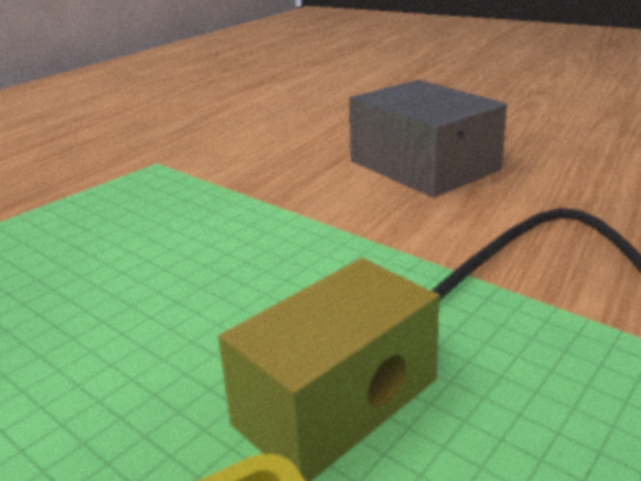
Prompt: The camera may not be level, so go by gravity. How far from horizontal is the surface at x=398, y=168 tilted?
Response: 90 degrees

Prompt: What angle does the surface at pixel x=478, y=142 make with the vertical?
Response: 0 degrees

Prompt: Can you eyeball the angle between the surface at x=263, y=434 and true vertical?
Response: 0 degrees

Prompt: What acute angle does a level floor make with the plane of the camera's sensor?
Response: 61 degrees

